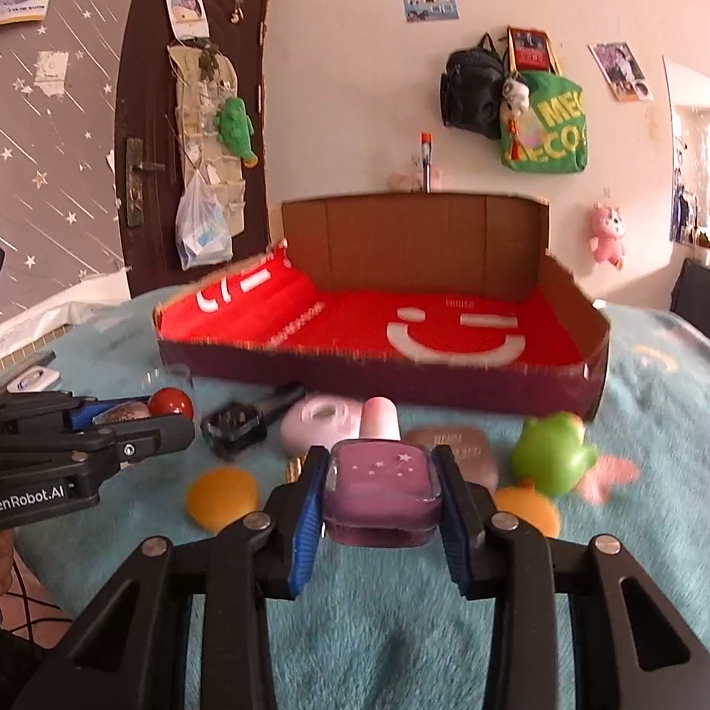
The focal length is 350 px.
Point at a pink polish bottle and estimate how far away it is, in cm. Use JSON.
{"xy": [381, 490], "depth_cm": 9.5}
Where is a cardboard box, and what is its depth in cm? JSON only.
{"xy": [573, 301], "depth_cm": 25.3}
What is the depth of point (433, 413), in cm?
23.0
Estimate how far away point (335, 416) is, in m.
0.193
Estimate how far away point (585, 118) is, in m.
0.839
